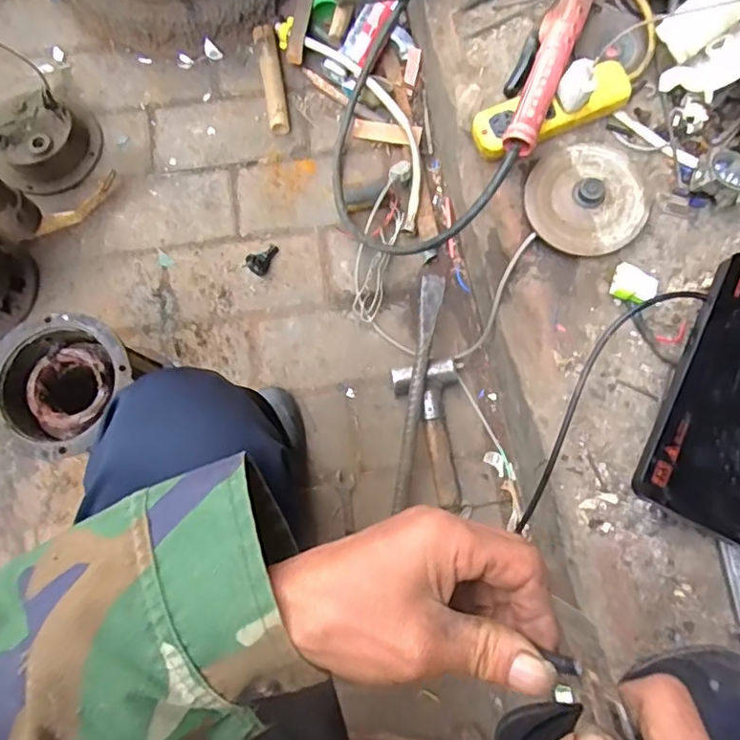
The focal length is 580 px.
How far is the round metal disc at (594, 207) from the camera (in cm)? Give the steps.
Edge pixels: (523, 202), (648, 202)
Real size ≈ 15.1 cm
Size in pixels = 648 − 523 = 125 px
Depth = focal length × real size / size in pixels = 580 × 15.1 / 125 = 70.1 cm
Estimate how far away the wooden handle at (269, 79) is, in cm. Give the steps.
Edge pixels: (262, 24), (282, 135)
Real size ≈ 18.0 cm
Size in pixels = √((282 − 262)² + (135 − 24)²) = 113 px
Depth = focal length × real size / size in pixels = 580 × 18.0 / 113 = 92.4 cm
